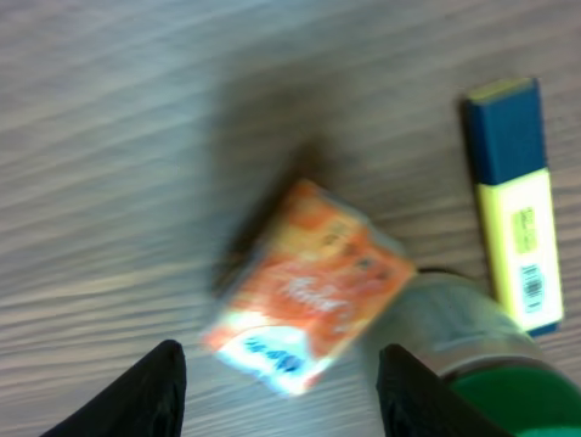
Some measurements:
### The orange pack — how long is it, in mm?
74 millimetres

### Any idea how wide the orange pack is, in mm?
50 millimetres

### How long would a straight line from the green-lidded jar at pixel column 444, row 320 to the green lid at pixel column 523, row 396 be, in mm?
39 millimetres

